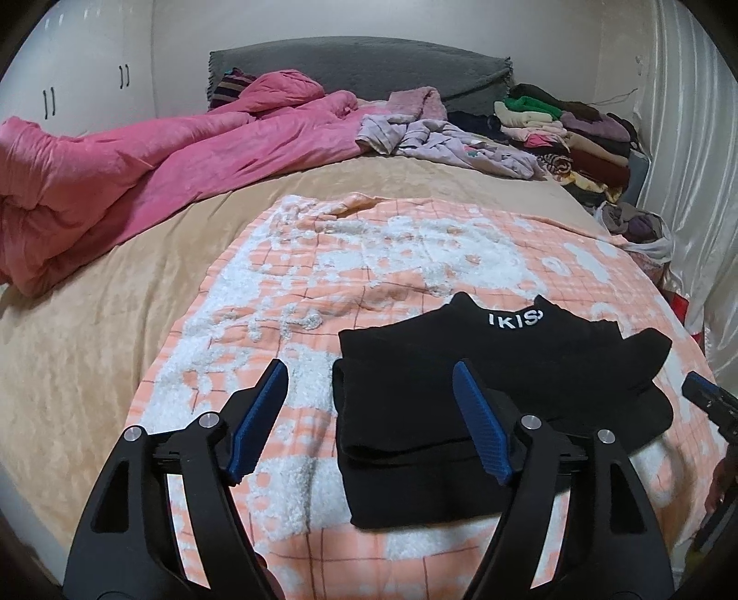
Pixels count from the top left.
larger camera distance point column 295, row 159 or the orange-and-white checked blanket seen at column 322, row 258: Point column 295, row 159.
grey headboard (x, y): column 360, row 64
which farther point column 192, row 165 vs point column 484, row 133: Point column 484, row 133.
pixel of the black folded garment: column 415, row 350
